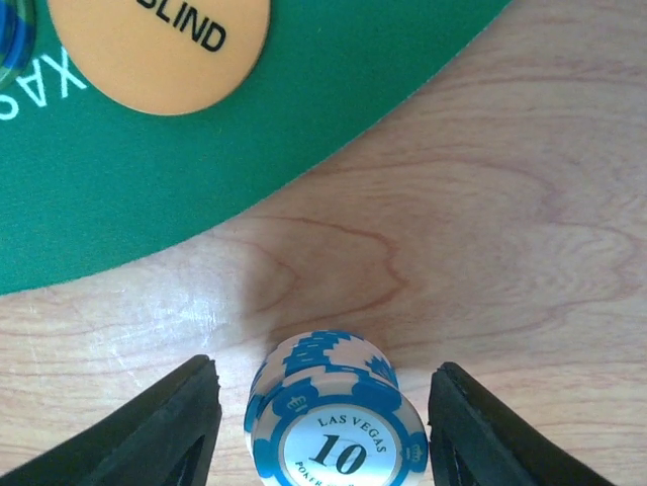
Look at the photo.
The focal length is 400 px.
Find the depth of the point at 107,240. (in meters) approximately 0.104 m
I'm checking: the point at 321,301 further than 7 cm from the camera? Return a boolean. true
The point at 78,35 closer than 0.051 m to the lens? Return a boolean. false
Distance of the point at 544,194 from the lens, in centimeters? approximately 9.8 cm
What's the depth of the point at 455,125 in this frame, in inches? approximately 3.7 in
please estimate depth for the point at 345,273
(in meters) approximately 0.106 m
